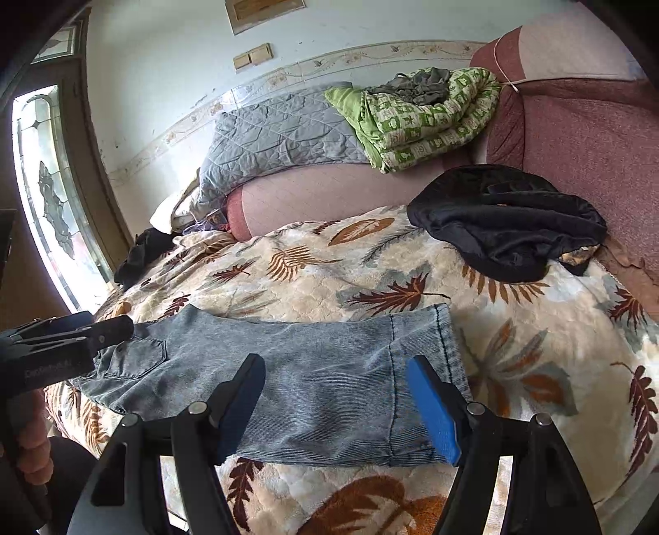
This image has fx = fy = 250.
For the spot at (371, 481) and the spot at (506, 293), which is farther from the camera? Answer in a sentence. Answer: That would be the spot at (506, 293).
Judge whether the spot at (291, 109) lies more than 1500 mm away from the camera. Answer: No.
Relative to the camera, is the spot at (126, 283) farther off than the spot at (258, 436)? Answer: Yes.
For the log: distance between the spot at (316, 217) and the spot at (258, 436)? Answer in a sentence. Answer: The distance is about 634 mm.
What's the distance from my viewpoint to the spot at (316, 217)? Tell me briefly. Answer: Somewhere near 724 mm.
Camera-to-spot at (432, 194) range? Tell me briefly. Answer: 518 mm or so.
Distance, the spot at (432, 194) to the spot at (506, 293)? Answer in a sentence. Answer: I get 331 mm.
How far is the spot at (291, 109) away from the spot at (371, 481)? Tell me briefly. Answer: Just about 920 mm.
